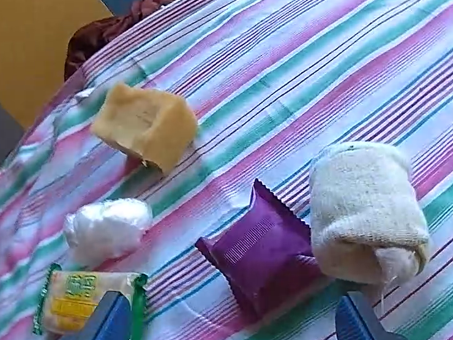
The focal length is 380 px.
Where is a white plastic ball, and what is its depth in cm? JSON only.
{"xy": [108, 226], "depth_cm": 26.0}
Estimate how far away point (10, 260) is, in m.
0.35
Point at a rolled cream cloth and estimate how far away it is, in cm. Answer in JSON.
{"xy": [366, 210], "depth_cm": 15.9}
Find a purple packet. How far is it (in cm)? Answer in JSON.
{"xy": [264, 251], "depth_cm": 19.0}
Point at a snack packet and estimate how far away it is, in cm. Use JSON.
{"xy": [82, 299], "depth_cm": 24.7}
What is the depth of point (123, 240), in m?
0.27
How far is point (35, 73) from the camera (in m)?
0.83
